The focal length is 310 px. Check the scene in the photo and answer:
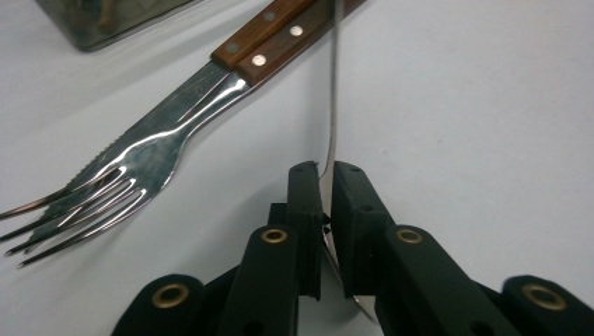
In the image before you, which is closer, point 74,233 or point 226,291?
point 226,291

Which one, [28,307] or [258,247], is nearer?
[258,247]

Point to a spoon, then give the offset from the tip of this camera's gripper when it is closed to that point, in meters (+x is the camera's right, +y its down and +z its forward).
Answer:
(334,105), offset (0.008, -0.037, 0.032)

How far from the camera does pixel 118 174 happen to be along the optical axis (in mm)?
126

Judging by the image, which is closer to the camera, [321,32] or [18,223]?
[18,223]

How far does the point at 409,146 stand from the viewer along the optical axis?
137mm

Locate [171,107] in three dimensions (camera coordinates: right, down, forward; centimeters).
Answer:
(-5.8, -2.8, 13.9)

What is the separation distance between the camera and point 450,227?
121 millimetres

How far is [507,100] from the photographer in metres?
0.15

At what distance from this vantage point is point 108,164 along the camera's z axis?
12.7 centimetres

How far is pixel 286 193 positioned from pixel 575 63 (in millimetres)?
169

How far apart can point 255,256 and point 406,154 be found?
3.73 inches

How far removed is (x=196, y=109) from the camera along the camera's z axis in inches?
5.48

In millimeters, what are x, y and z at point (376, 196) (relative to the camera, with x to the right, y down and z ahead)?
(22, 8, 83)

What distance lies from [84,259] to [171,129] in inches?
2.40

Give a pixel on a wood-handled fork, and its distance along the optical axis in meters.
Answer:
(142, 168), 0.127 meters

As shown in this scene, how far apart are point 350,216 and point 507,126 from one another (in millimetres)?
112

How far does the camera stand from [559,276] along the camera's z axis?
0.373 ft

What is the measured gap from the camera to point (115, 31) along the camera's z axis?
156 mm
